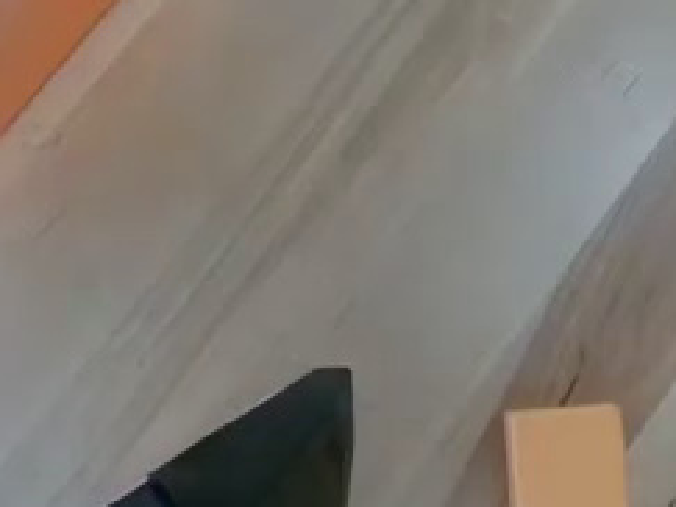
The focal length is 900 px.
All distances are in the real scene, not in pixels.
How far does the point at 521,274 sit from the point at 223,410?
3.46 inches

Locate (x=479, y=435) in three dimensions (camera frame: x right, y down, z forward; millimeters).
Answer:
(39, 49, 241)

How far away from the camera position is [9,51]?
225 mm

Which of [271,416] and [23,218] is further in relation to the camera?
[23,218]

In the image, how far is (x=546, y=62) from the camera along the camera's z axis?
0.828 ft

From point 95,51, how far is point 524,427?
0.15 meters

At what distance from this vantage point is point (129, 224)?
0.827 ft

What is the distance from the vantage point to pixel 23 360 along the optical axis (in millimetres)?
249

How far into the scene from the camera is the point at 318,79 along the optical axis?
0.835 feet

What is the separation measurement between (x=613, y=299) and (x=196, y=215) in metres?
0.12

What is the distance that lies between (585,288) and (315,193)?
3.11 inches

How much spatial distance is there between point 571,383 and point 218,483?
18.2cm

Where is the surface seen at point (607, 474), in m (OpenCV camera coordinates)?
(0.070, 0.057, 0.226)

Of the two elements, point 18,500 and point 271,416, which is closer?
point 271,416

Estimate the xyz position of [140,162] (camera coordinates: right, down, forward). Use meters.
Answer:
(-0.052, -0.024, 0.254)

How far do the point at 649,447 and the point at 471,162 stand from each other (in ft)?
0.30

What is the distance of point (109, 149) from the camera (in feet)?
0.84

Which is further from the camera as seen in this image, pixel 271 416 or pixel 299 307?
pixel 299 307

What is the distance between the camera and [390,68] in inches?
10.00

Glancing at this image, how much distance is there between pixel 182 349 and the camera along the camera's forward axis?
24.8 centimetres

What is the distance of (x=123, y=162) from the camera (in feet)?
0.83
